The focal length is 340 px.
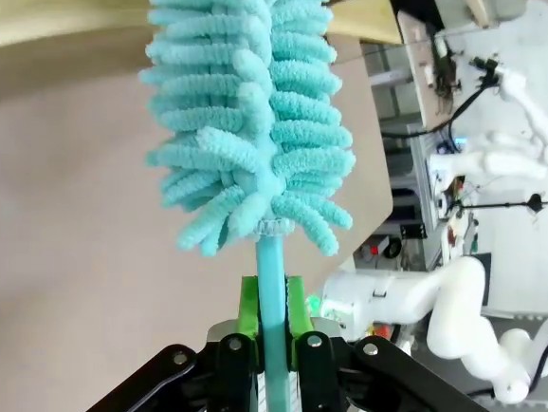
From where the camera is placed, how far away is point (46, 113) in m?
0.283

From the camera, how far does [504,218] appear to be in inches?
115.40

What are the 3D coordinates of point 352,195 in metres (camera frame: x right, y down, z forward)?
(0.168, -0.024, 0.726)

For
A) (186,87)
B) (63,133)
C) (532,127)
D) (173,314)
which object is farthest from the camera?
(532,127)

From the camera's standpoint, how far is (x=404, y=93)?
320.6cm

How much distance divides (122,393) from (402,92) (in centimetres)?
360.6

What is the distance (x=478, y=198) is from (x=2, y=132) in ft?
9.719

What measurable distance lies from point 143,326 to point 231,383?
31.2 cm

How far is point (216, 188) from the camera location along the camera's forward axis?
0.107 m

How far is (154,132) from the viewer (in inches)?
14.92

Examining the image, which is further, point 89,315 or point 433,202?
point 433,202

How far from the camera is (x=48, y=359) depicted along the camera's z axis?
0.269m

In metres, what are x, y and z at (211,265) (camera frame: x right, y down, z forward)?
(-0.081, 0.077, 0.438)

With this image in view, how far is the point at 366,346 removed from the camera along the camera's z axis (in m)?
0.103

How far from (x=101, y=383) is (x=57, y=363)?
2.30 inches

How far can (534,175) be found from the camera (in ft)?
4.486

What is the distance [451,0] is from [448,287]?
187.1 centimetres

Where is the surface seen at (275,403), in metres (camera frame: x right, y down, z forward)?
(0.001, 0.076, 0.118)

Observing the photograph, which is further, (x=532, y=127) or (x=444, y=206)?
(x=444, y=206)

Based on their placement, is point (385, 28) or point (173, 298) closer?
point (173, 298)

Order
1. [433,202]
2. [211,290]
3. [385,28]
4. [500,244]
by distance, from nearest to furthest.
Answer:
1. [211,290]
2. [385,28]
3. [433,202]
4. [500,244]

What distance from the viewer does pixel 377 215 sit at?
82.1cm

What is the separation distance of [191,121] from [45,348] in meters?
0.313
